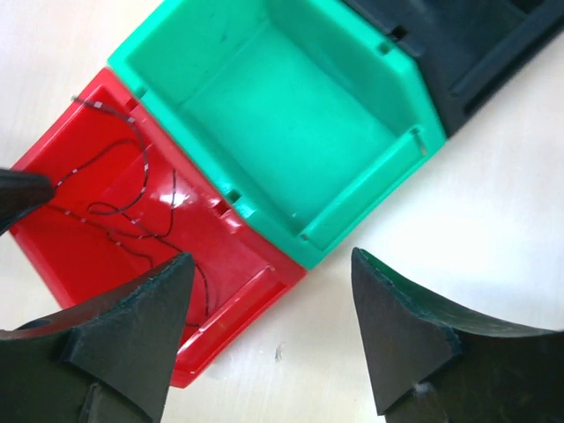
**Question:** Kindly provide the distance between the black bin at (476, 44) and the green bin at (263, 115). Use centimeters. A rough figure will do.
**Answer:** The straight-line distance between the black bin at (476, 44) and the green bin at (263, 115) is 16 cm.

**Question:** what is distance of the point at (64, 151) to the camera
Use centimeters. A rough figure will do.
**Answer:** The point at (64, 151) has a depth from the camera of 25 cm.

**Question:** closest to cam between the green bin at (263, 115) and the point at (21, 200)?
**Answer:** Of the green bin at (263, 115) and the point at (21, 200), the shallower in depth is the point at (21, 200).

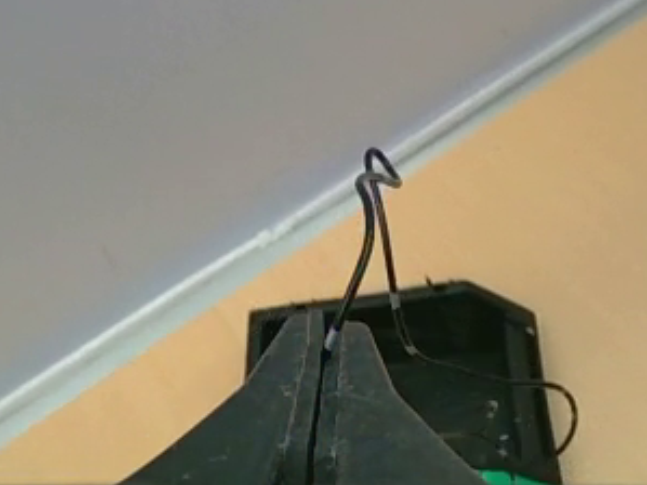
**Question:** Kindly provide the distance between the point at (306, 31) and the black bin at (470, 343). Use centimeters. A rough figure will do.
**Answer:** The straight-line distance between the point at (306, 31) and the black bin at (470, 343) is 24 cm.

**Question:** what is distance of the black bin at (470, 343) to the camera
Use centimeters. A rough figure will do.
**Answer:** The black bin at (470, 343) has a depth from the camera of 56 cm.

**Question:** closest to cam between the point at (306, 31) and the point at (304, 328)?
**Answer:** Of the point at (306, 31) and the point at (304, 328), the shallower in depth is the point at (304, 328).

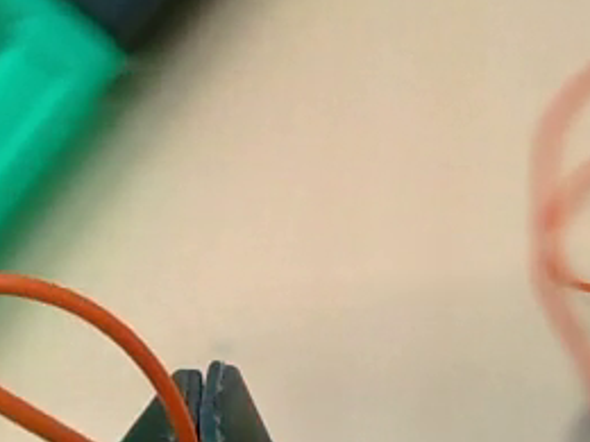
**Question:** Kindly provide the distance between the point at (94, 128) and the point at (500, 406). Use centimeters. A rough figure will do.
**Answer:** The straight-line distance between the point at (94, 128) and the point at (500, 406) is 17 cm.

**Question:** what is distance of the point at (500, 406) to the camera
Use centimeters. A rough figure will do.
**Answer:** The point at (500, 406) has a depth from the camera of 20 cm.

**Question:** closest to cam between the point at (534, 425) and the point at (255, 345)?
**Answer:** Of the point at (534, 425) and the point at (255, 345), the shallower in depth is the point at (534, 425).

